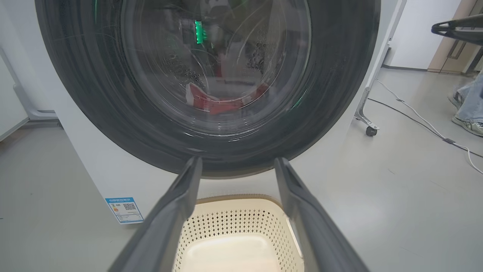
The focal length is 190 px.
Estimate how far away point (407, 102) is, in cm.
143.6
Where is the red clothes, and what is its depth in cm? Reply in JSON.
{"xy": [218, 106], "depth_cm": 38.9}
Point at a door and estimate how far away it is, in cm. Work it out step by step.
Location: (340, 95)
Edge pixels: (65, 88), (358, 88)
Size in the image = 358 - 65 = 293 px
True size ≈ 43.3 cm
Depth = focal length · true size / size in the image = 190 · 43.3 / 293 = 28.1 cm
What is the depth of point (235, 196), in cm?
42.8
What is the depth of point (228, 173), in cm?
36.6
